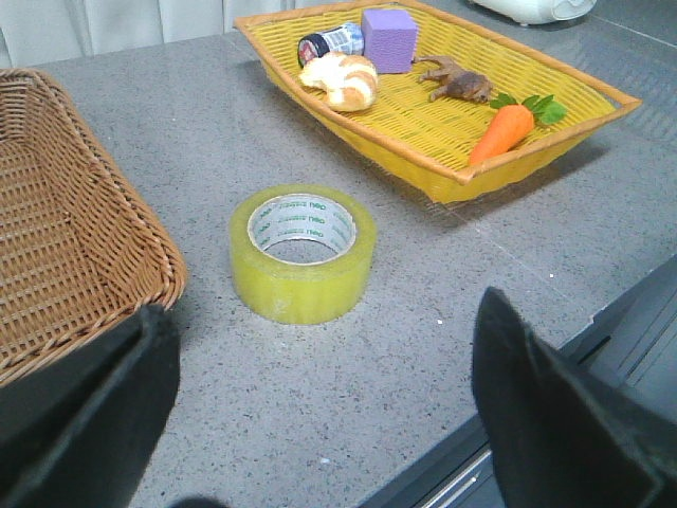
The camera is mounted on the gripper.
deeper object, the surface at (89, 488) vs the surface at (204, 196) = surface at (204, 196)
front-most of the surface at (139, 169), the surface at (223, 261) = surface at (223, 261)
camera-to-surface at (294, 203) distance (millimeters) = 425
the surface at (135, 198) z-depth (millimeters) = 366
